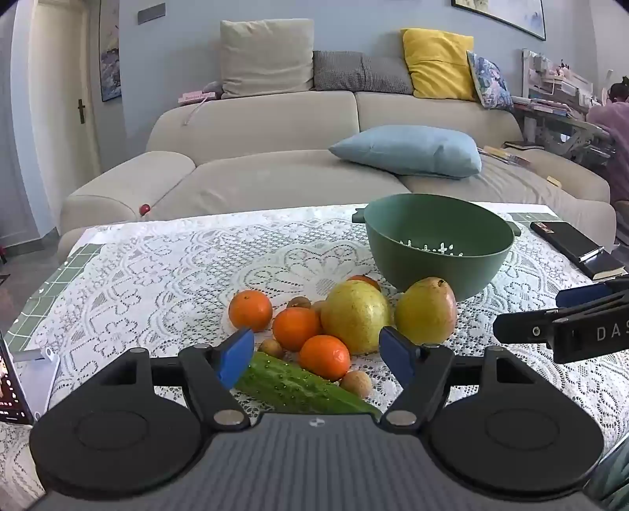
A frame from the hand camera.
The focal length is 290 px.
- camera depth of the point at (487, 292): 33.8 cm
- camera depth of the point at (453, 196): 68.9 cm
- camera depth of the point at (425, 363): 8.8 cm
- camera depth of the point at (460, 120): 121.7 cm
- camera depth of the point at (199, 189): 75.0 cm
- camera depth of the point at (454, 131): 85.3 cm
